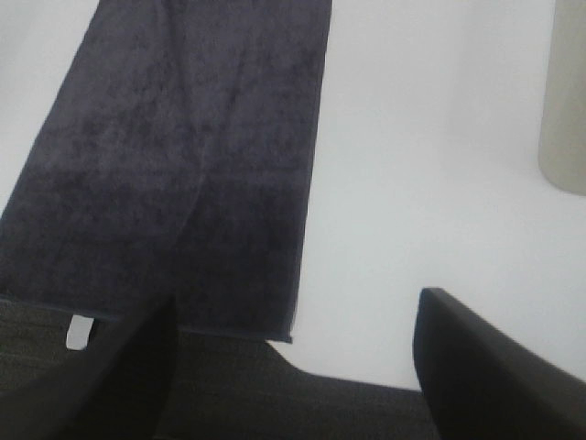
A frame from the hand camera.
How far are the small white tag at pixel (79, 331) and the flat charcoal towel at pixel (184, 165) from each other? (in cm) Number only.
17.6
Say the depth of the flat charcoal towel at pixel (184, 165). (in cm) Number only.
45.5
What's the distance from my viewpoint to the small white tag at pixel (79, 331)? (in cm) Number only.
40.3
